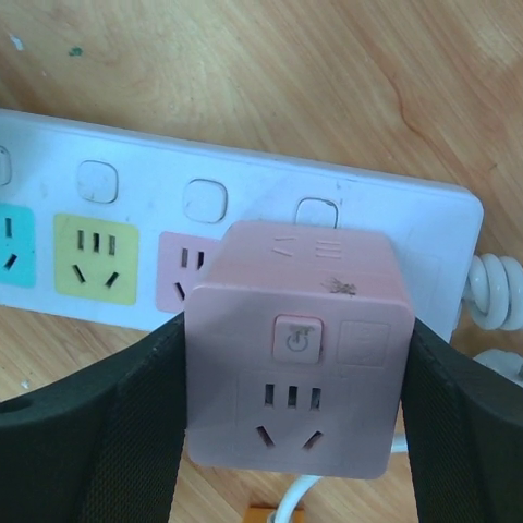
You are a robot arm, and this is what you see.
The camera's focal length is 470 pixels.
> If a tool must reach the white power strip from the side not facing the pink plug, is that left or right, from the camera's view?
Left.
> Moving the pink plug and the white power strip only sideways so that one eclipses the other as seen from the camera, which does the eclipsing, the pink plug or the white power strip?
The pink plug.
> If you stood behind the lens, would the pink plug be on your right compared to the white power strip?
Yes.
